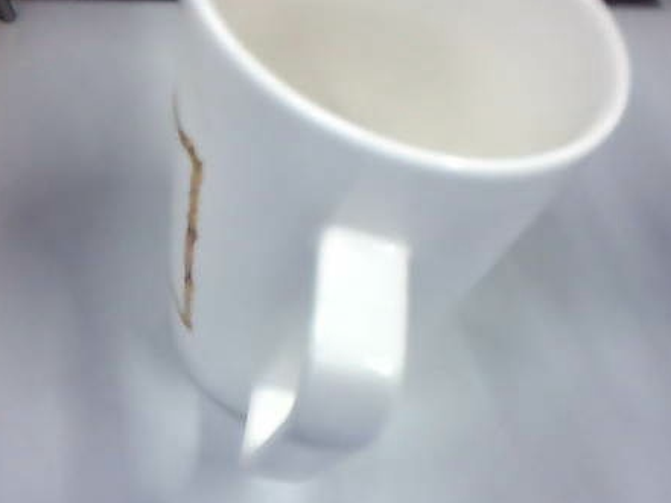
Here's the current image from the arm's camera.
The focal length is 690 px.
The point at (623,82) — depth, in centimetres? about 12.3 cm
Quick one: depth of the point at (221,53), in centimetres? about 10.3 cm
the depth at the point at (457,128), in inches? about 6.5 in
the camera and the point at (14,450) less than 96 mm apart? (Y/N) N
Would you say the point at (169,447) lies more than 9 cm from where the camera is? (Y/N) Y
